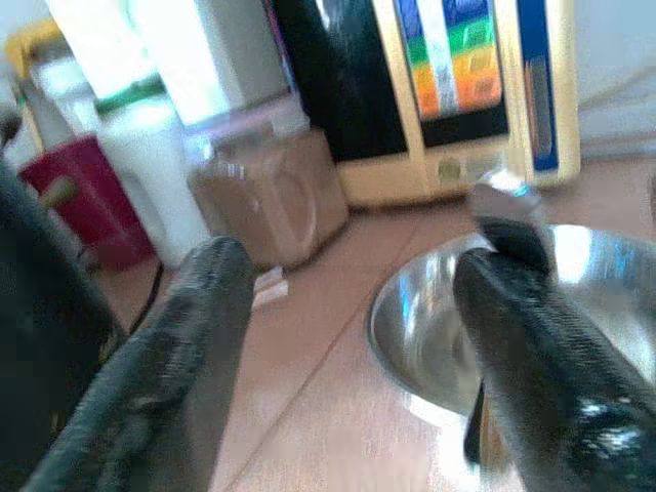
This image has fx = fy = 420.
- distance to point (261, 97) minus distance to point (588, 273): 13.4 cm
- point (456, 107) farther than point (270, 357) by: 6.2 cm
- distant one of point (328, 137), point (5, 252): point (328, 137)
